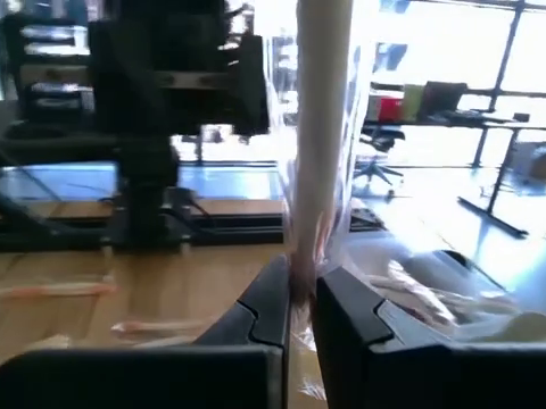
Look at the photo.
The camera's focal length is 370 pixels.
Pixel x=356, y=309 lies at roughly 7.1 cm from the camera.
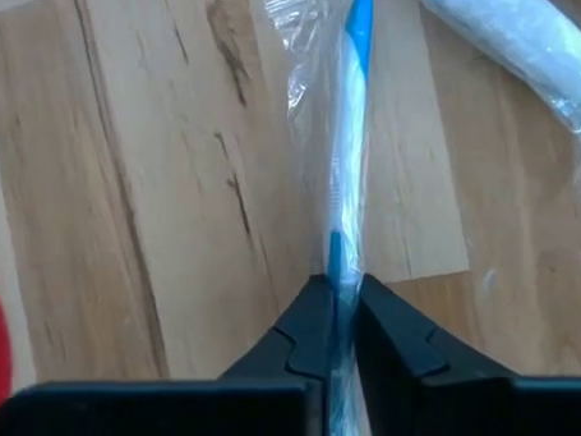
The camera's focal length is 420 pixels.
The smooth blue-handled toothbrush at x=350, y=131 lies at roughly 10.2 cm from the camera.
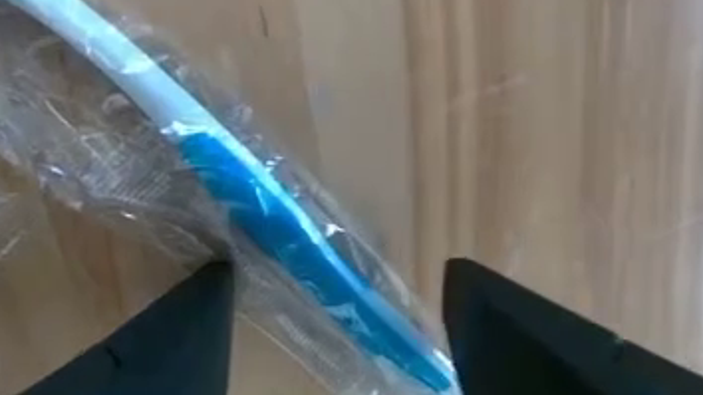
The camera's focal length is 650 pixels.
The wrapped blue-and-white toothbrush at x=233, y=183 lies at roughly 9.1 cm from the camera.
